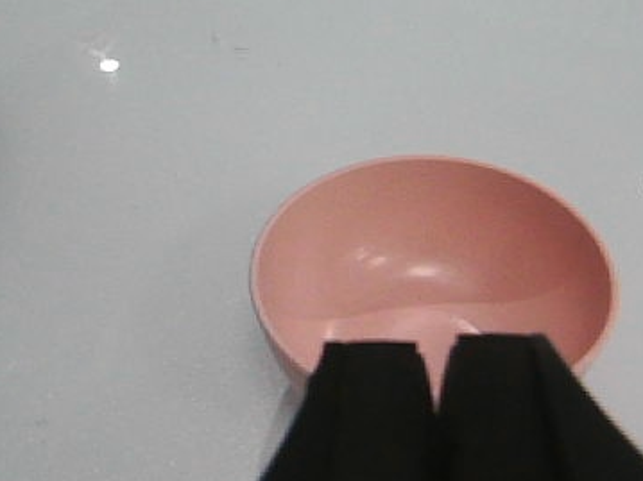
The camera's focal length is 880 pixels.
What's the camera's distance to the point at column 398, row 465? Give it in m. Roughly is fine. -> Roughly 0.09 m.
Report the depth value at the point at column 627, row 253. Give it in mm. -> The depth is 423 mm.
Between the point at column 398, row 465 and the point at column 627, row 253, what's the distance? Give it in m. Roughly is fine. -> Estimated: 0.37 m.
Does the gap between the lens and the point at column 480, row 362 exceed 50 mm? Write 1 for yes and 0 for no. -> 1
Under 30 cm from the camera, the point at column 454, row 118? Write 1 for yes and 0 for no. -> 0
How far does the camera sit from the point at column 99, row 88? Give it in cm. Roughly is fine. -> Maybe 53 cm.
